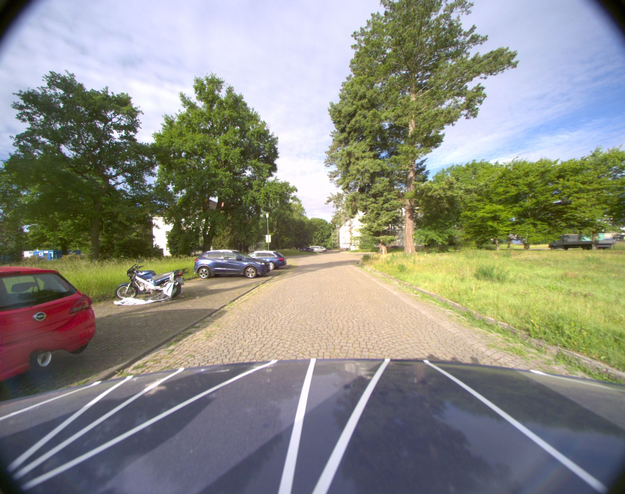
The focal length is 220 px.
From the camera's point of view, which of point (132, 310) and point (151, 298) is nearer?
point (132, 310)

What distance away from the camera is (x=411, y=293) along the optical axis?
785 centimetres

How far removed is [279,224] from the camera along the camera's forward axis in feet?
231

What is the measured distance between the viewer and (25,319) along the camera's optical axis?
102 inches

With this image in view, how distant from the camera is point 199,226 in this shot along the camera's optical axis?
1136 inches

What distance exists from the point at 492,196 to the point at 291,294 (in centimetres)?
3130

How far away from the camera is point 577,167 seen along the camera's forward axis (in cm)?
2123

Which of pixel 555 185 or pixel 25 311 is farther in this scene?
pixel 555 185

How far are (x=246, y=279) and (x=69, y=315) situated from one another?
31.0 ft

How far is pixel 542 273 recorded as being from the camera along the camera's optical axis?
30.1ft

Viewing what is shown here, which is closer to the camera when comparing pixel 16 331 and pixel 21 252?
pixel 16 331

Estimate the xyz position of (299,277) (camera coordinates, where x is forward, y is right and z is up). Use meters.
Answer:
(12.59, -0.82, -1.58)

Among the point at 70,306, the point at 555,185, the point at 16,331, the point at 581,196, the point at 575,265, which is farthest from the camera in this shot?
the point at 555,185

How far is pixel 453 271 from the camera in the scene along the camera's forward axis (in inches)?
412

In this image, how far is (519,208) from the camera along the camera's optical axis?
82.2 feet

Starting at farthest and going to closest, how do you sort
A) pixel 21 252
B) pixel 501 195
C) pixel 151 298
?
pixel 21 252
pixel 501 195
pixel 151 298

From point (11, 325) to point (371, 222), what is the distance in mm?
23583

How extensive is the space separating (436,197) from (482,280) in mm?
10900

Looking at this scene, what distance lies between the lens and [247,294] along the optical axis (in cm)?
848

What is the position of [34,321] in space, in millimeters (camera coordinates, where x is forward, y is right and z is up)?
(2674, -3397, -879)

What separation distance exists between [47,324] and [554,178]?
35.7 metres

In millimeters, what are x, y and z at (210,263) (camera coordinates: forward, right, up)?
(12111, -5721, -784)

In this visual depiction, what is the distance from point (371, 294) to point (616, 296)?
6.20m
